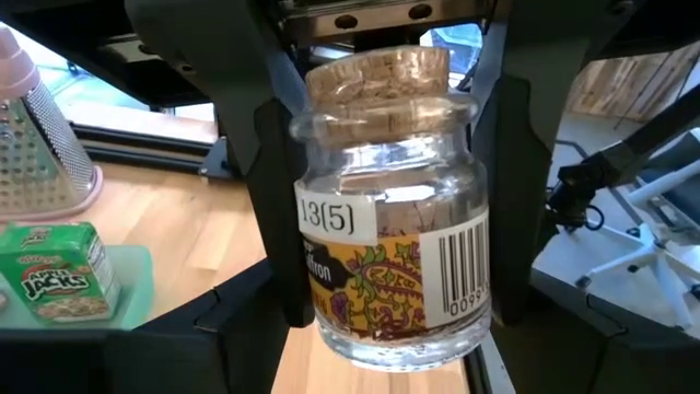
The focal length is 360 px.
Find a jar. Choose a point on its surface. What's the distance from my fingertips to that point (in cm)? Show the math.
Where the fingertips would meet: pixel (386, 262), depth: about 11.0 cm
Jar: pixel (392, 198), depth: about 6.4 cm
Forward = object depth - fingertip depth = 6.4 - 11.0 = -4.6 cm
Right of the fingertips: about -0.3 cm
Down from the fingertips: about -1.9 cm
Total distance = sqrt(forward^2 + right^2 + down^2) = sqrt((-4.6)^2 + (-0.3)^2 + (-1.9)^2) = 5.0 cm
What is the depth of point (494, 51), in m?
0.076
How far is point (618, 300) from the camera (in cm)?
163.1
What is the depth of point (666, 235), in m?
1.503
